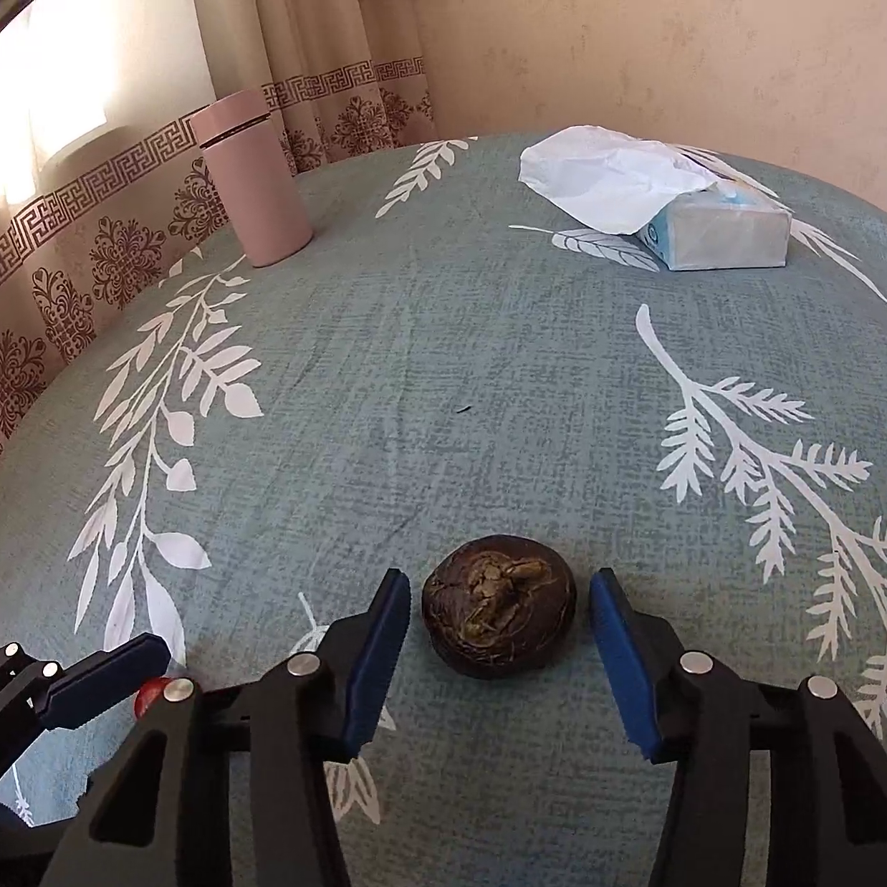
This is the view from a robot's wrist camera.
For the dark round fruit at 499,602 to get to the tissue box at 717,228, it must be dragged across the image to the right.
Considering only the image's vertical axis, the way the dark round fruit at 499,602 lies from the tissue box at 717,228 is down.
toward the dark round fruit at 499,602, the camera-relative depth direction for the tissue box at 717,228: closer
